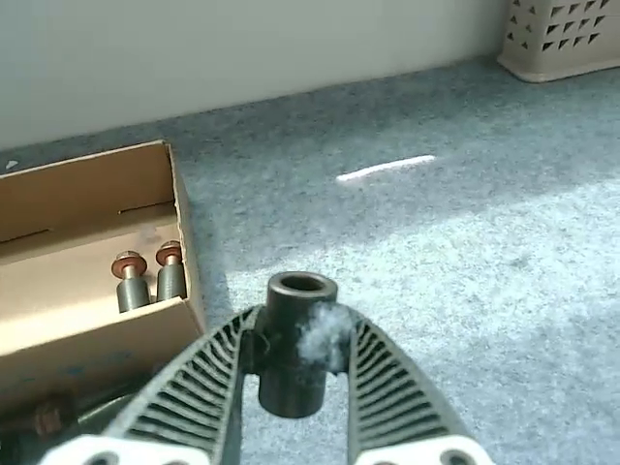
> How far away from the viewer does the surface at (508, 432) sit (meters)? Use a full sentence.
The estimated depth of the surface at (508, 432) from the camera is 0.202 m.
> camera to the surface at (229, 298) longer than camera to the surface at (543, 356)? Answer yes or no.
Yes
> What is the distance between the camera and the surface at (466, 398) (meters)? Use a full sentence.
The picture puts the surface at (466, 398) at a depth of 0.214 m.
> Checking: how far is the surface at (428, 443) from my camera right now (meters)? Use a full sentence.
In this image, the depth of the surface at (428, 443) is roughly 0.075 m.
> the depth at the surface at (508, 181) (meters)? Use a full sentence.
The range from the camera to the surface at (508, 181) is 0.328 m.
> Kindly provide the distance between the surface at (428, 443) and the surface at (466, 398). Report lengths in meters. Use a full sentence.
The straight-line distance between the surface at (428, 443) and the surface at (466, 398) is 0.156 m.
